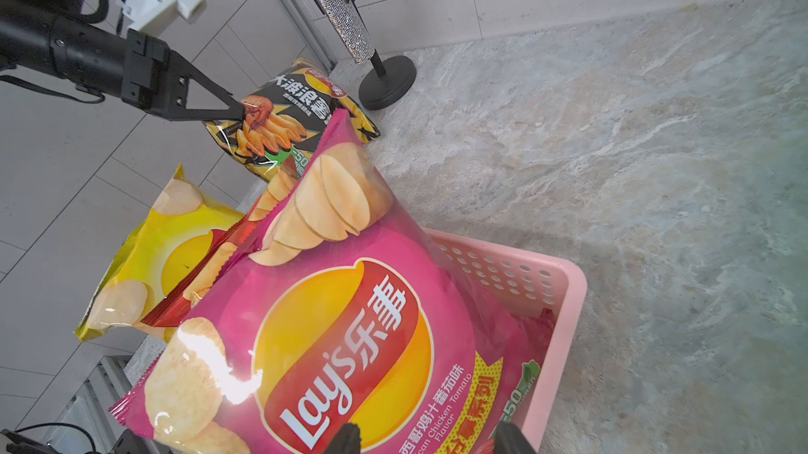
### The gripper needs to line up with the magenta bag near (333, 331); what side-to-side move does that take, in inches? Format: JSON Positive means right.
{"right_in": -1.9}

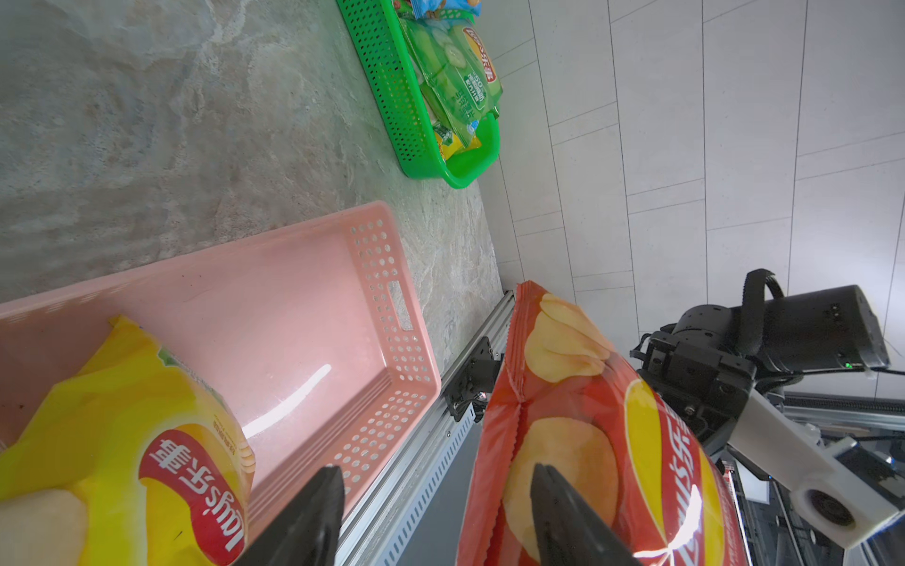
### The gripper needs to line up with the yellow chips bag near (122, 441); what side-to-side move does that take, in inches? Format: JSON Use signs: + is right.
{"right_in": -5.8}

